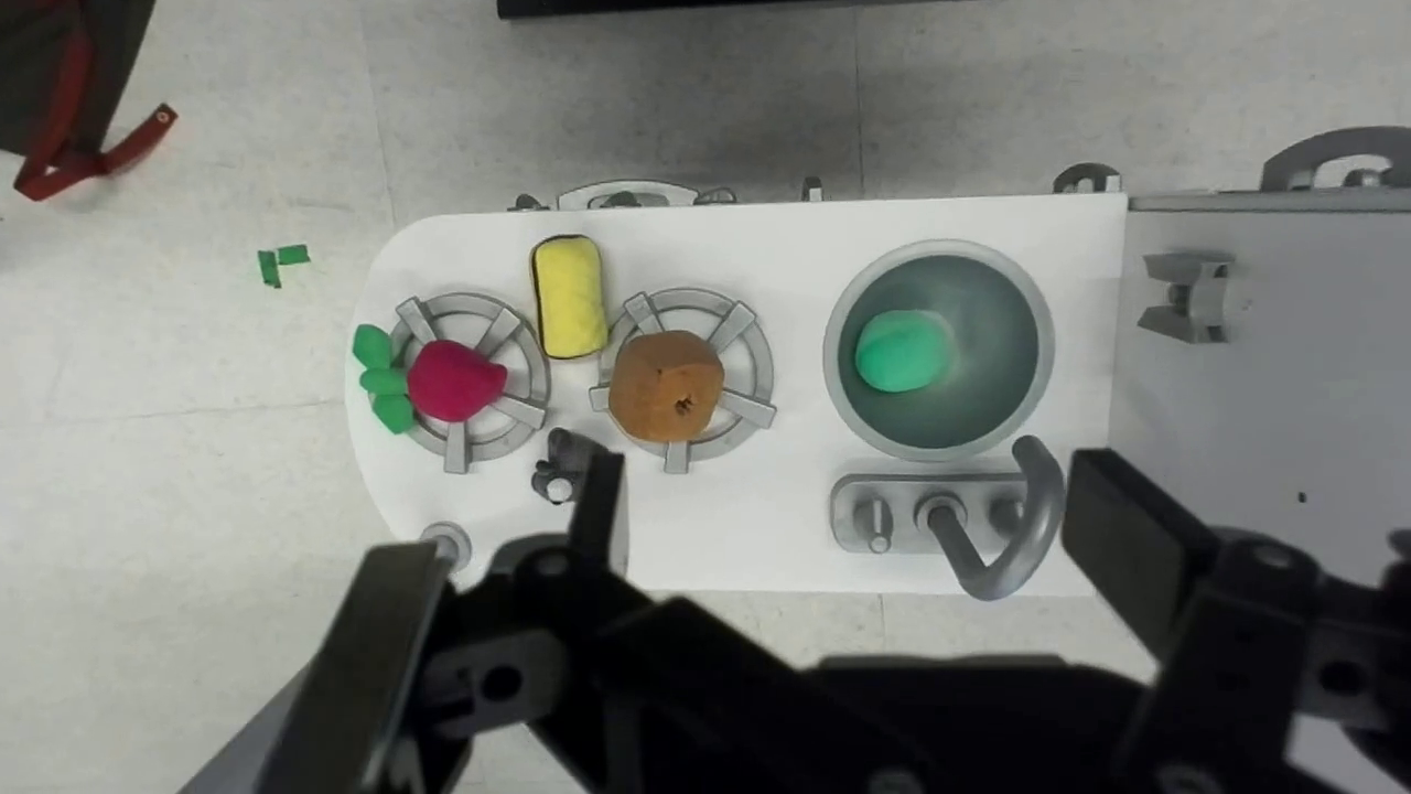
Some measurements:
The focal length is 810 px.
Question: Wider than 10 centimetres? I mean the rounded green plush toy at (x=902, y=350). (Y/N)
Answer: N

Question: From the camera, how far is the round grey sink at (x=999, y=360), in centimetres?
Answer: 59.7 centimetres

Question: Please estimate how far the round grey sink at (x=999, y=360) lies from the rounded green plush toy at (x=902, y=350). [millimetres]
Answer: 73 millimetres

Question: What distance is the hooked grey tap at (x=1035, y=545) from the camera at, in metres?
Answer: 0.390 metres

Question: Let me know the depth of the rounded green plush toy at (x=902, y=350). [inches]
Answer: 23.3 inches

